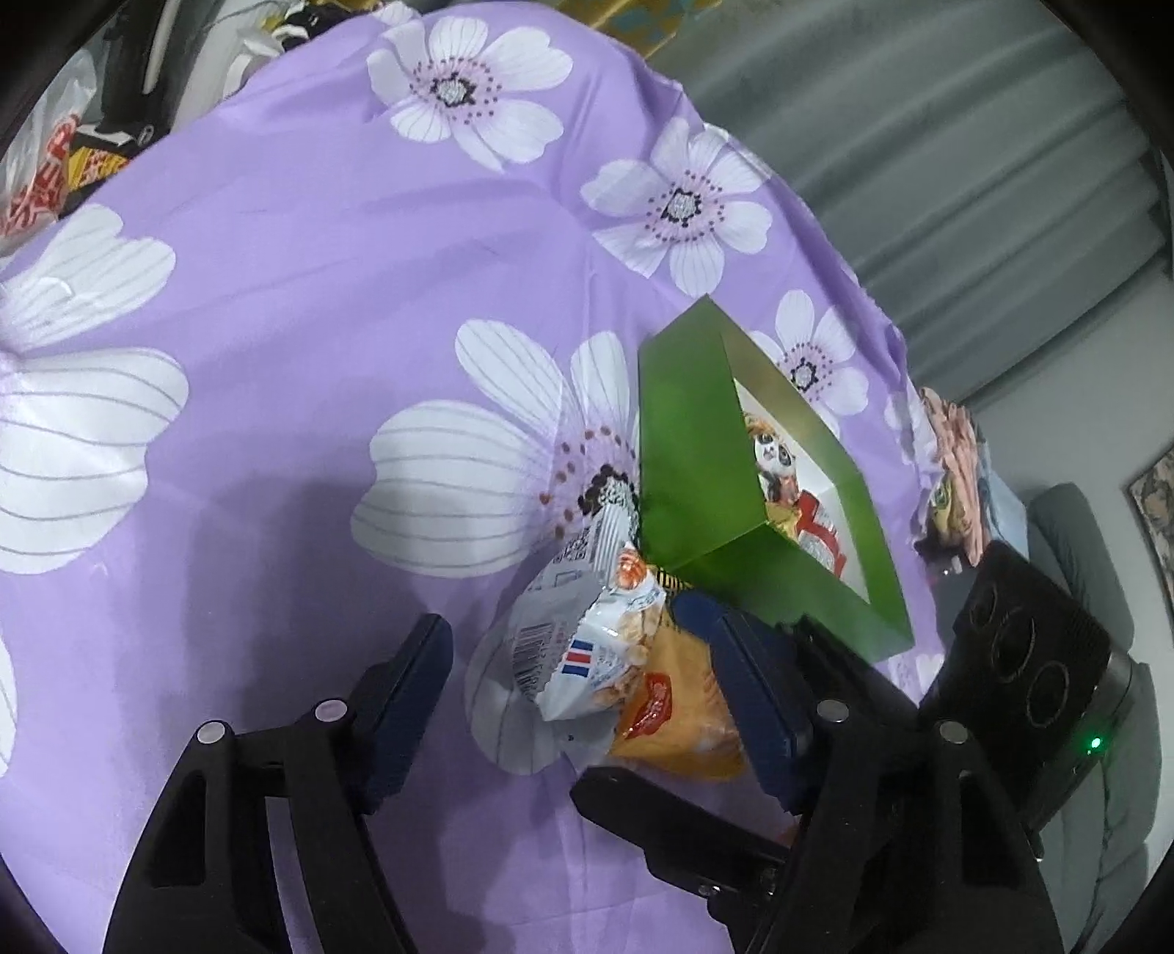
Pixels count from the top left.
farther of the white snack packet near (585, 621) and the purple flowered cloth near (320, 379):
the purple flowered cloth
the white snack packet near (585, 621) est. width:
0.05 m
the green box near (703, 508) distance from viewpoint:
0.20 m
